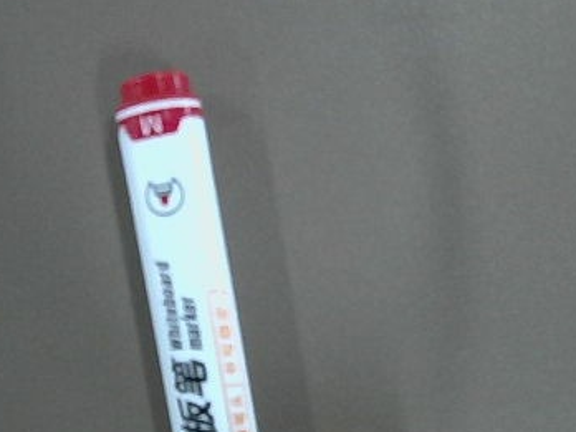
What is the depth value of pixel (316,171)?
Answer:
I'd say 14.8cm.
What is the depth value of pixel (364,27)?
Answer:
I'd say 14.9cm.
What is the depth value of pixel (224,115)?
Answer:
I'd say 14.6cm.
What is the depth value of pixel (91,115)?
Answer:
I'd say 14.4cm.
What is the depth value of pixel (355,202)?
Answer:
I'd say 14.8cm.
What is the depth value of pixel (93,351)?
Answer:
I'd say 14.3cm.
